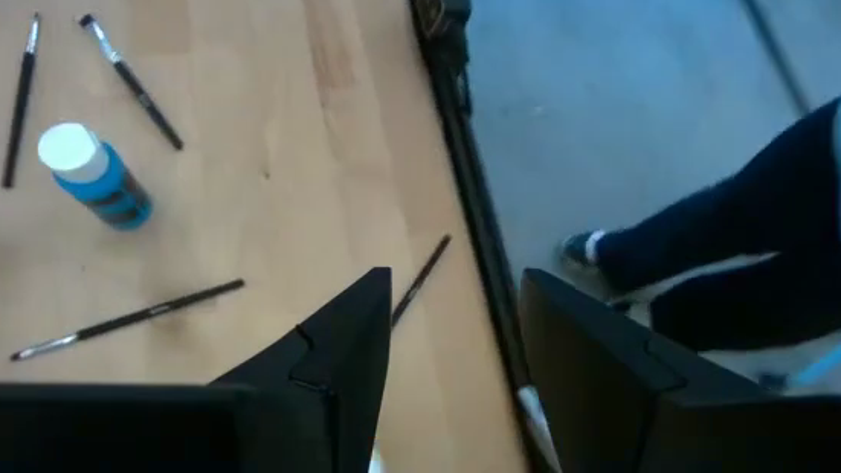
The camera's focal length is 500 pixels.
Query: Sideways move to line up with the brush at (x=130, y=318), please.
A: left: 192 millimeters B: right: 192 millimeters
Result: A
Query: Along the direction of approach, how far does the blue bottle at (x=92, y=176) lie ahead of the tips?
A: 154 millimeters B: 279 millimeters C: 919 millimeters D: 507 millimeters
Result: A
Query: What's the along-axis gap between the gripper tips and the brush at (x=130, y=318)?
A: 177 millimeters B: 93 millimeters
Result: A
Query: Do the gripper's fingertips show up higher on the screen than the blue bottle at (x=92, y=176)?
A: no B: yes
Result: A
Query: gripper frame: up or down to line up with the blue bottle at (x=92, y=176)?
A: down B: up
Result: A
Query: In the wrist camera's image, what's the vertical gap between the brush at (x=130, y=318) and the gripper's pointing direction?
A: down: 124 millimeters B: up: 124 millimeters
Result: A
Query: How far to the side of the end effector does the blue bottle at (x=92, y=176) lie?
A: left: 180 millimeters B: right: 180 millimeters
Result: A
